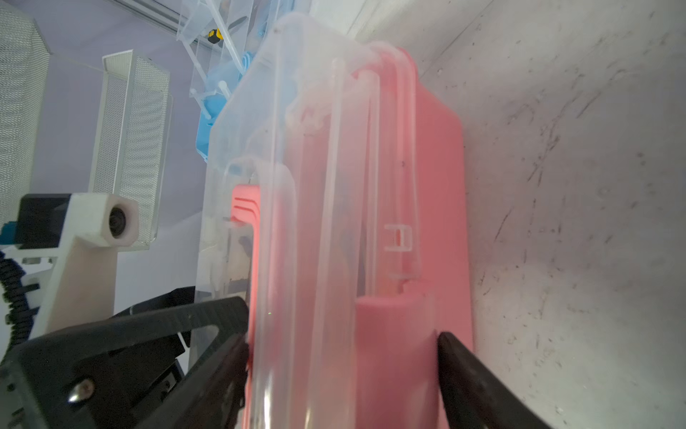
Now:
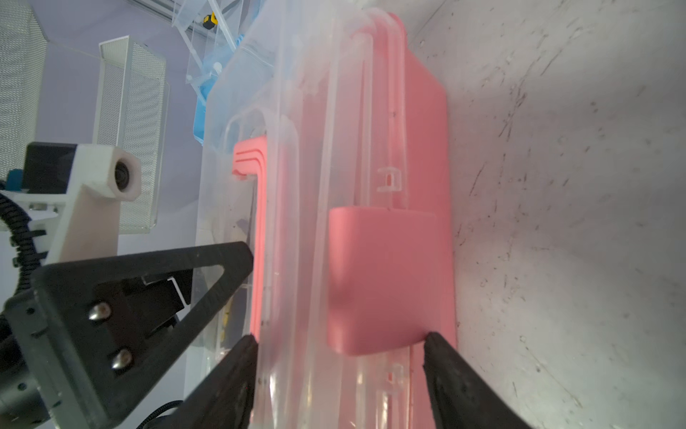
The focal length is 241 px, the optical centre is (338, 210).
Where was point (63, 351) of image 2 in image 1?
out of view
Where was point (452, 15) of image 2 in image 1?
[473, 45]
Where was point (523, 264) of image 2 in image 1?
[558, 325]
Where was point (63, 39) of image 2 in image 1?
[67, 51]
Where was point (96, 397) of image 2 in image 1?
out of view
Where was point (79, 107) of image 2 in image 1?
[81, 120]
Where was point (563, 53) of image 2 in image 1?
[603, 96]
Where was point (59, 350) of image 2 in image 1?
out of view
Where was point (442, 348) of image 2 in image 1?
on the gripper
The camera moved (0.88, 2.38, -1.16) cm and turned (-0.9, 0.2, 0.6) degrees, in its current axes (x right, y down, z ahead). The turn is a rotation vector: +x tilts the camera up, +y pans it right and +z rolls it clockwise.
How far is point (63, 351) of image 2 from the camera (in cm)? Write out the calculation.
Same point in image 1: out of view, so can't triangulate
Depth: about 9.7 cm
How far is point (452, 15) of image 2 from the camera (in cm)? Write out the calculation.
Same point in image 1: (473, 45)
Lens distortion: small, but non-square pixels can throw off triangulation
Depth: about 18.4 cm
